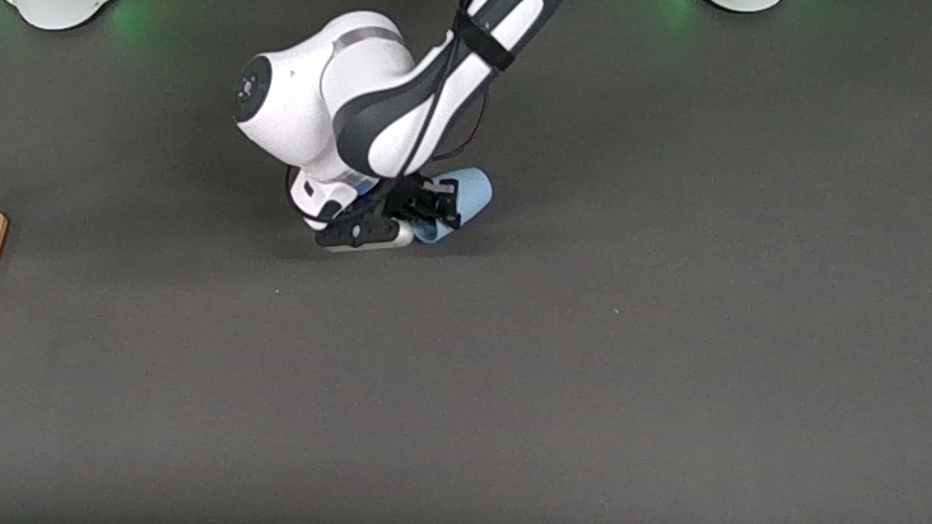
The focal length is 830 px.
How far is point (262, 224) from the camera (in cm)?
114.2
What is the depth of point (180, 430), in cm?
104.6
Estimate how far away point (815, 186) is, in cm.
112.4
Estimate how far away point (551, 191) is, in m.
1.137
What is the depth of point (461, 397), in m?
1.048
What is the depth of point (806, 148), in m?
1.146
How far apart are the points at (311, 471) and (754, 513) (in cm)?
53.0
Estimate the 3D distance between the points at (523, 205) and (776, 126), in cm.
37.4
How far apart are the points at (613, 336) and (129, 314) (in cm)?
63.4
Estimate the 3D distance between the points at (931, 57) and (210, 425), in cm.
112.8
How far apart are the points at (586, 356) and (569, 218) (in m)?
0.193
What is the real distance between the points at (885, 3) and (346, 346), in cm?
93.6
